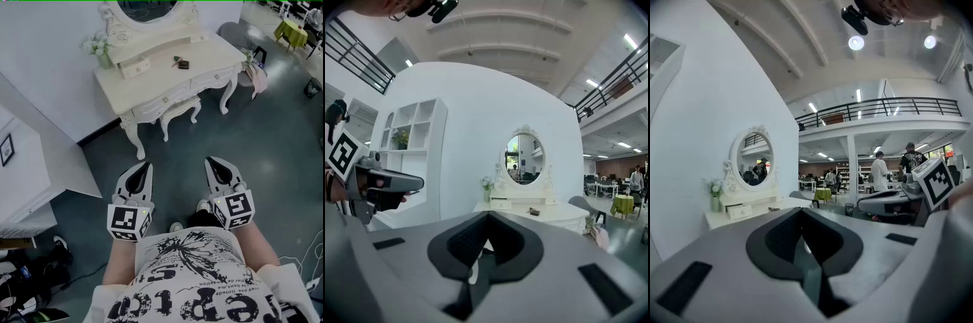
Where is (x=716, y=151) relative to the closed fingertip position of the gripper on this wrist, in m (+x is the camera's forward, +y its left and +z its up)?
(0.445, 0.767, 0.136)

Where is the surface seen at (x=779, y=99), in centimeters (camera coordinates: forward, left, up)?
(133.3, 49.7, 101.8)

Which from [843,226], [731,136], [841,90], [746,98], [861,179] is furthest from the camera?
[841,90]

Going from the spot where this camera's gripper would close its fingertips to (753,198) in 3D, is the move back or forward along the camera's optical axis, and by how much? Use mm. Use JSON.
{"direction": "forward", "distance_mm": 633}

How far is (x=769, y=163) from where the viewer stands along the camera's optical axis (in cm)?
111.5

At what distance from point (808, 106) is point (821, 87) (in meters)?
1.482

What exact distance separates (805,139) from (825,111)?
163.2 cm

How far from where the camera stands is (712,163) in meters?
0.531

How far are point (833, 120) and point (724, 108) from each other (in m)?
3.708

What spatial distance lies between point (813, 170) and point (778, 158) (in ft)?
18.076

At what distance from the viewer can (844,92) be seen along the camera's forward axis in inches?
164.94

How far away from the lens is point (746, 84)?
0.759 metres

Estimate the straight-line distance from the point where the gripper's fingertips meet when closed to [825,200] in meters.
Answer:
4.022

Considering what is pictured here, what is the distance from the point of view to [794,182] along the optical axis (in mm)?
1579

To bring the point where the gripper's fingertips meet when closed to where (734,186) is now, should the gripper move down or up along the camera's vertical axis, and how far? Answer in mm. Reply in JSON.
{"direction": "down", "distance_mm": 162}

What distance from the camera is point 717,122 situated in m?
0.544

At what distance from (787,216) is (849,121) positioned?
11.881 ft

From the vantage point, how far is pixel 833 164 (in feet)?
21.516

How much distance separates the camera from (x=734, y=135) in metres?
0.702

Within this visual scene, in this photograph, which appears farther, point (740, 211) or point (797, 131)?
point (797, 131)

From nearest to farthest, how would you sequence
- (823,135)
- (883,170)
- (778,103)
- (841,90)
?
(778,103) → (883,170) → (823,135) → (841,90)

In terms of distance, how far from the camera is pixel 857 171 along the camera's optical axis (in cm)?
288.8

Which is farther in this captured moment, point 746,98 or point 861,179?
point 861,179

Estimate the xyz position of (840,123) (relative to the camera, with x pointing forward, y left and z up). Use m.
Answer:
(3.249, -1.040, 1.357)

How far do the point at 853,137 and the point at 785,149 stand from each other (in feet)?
8.257

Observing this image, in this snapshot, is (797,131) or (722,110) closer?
(722,110)

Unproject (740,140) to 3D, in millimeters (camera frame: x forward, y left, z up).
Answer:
(733, 645, 193)
